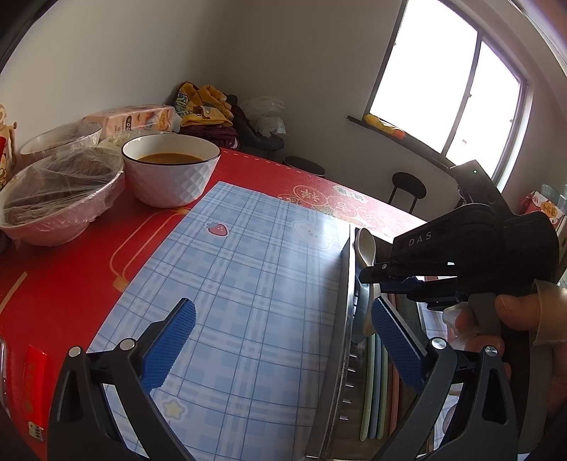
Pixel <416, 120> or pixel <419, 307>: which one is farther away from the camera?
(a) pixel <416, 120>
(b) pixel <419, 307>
(a)
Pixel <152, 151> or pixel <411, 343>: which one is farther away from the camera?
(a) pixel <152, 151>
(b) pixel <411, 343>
(a)
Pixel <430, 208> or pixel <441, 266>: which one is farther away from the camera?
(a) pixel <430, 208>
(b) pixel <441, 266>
(a)
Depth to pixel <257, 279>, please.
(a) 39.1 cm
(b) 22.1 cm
(b)
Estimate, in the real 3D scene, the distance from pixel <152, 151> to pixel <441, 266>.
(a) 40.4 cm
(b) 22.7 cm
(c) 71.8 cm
(a)
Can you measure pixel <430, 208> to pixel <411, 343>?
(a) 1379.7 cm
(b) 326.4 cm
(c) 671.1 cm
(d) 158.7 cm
(d)
